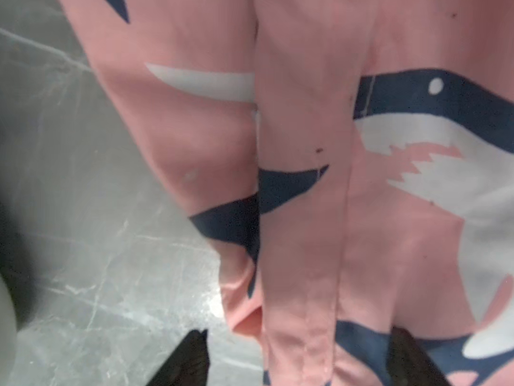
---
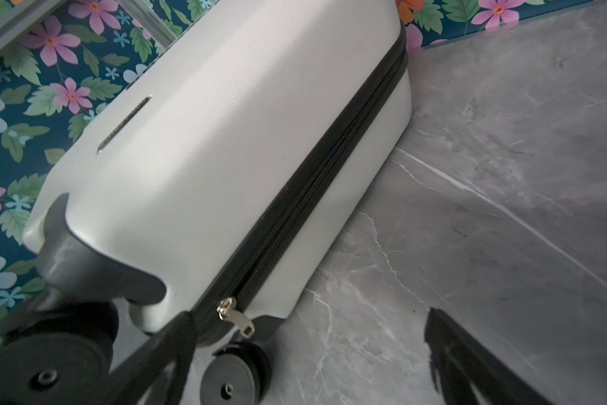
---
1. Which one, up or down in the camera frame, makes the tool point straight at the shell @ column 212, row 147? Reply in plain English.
Up, in the image.
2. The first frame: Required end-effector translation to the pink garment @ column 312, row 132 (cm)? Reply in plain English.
Approximately 0.6 centimeters right, 5.8 centimeters up and 1.3 centimeters forward.
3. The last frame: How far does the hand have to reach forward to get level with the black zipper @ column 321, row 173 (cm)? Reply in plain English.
That'd be 13.2 centimeters.
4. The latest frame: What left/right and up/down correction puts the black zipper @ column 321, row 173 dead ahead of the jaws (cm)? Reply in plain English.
Slide 1.3 centimeters right and 0.3 centimeters up.
